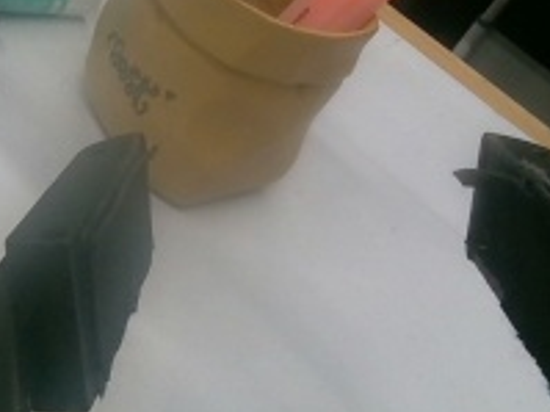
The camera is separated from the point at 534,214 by 3.3 in.
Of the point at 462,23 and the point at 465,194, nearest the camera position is the point at 465,194.
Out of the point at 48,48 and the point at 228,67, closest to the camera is the point at 228,67.
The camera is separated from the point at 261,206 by 8.7 in.
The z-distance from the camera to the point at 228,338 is 7.0 in.
